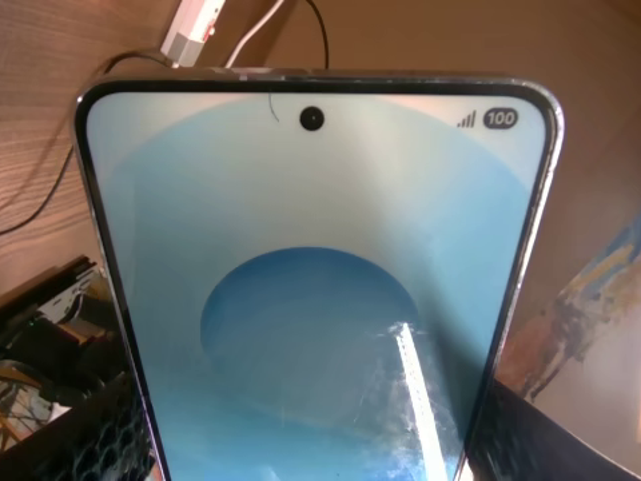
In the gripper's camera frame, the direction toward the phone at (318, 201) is up.
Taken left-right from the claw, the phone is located 2 millimetres to the right.
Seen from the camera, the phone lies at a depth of 68 millimetres.
